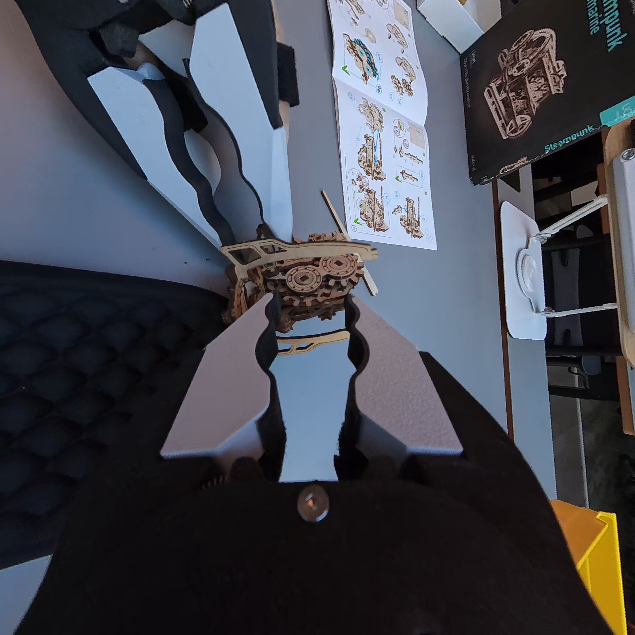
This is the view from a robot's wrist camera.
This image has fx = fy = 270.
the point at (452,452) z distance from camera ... 2.5 inches
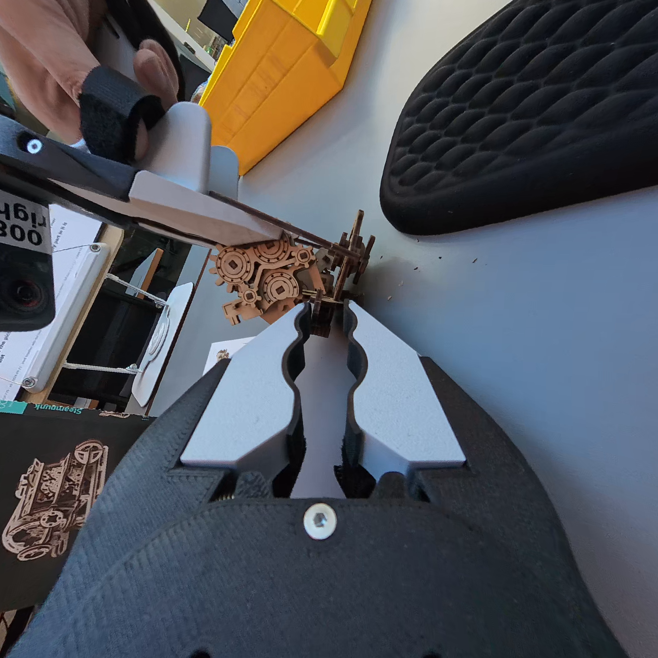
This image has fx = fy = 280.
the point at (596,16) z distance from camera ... 4.4 inches
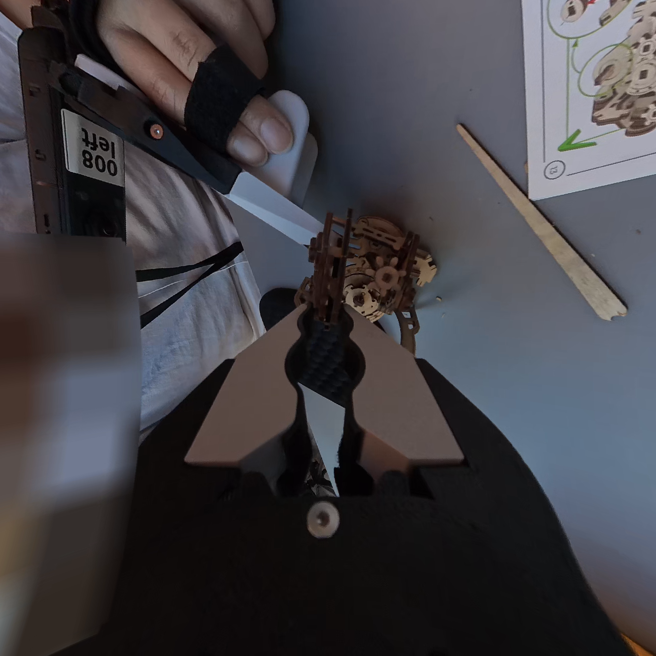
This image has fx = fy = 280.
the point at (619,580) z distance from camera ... 6.9 inches
